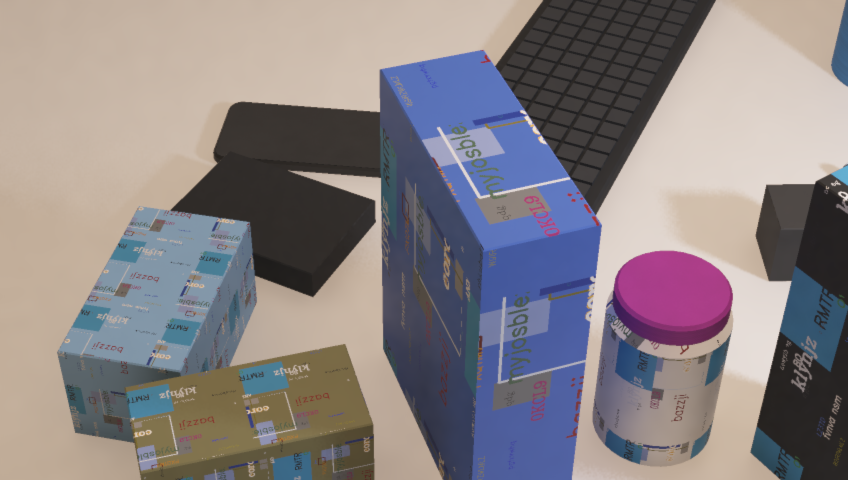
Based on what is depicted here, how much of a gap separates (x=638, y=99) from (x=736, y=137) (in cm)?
8.0

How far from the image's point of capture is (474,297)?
0.70 m

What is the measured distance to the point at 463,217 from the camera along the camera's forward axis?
2.269 ft

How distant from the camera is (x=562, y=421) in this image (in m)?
0.78

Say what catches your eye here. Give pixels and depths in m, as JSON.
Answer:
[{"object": "jar", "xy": [662, 357], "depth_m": 0.790}]

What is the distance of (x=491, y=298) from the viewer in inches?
27.37

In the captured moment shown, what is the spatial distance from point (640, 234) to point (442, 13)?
31.6 cm

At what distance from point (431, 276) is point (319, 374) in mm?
91

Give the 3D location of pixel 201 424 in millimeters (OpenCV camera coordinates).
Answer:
(-120, 99, 779)

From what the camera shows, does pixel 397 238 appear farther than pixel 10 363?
No

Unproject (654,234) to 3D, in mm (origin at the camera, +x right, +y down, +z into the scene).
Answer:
(162, -4, 1015)

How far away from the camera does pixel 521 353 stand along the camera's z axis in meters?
0.73

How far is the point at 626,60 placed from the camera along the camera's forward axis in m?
1.15

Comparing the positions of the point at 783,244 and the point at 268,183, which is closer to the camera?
the point at 783,244

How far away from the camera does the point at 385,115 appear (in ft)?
2.60

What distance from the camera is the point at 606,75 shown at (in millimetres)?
1133

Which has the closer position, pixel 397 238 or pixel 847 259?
pixel 847 259
